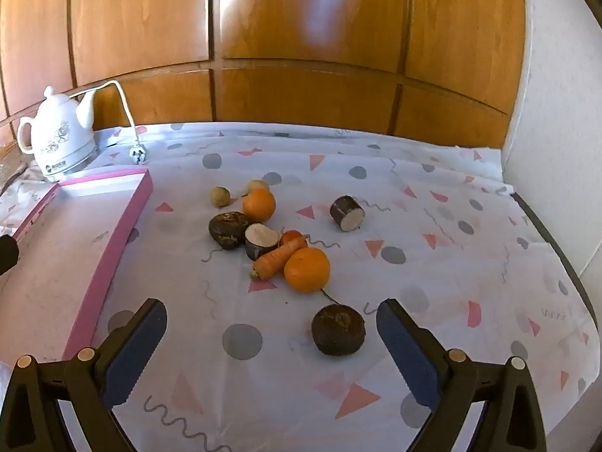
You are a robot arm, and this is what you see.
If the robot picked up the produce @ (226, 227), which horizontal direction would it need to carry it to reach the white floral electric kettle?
left
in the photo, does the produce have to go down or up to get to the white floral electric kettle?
up
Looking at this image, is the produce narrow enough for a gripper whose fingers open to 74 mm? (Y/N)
Y
